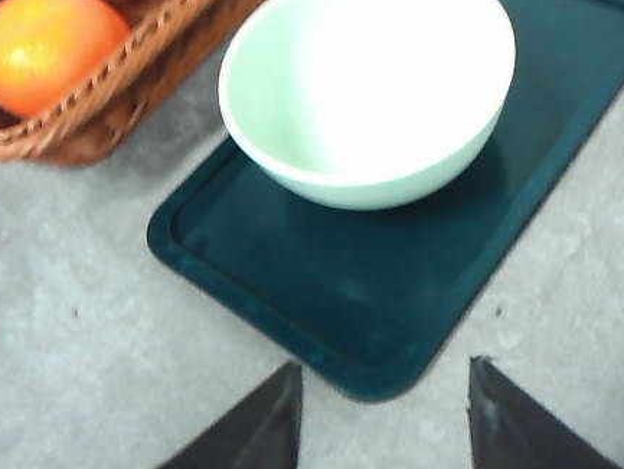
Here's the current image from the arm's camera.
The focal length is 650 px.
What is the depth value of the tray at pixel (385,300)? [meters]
0.29m
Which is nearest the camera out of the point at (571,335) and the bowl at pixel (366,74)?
the point at (571,335)
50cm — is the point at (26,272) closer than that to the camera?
yes
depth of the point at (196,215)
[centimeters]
35cm
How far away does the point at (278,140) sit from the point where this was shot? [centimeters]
32cm
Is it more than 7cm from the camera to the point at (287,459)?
yes
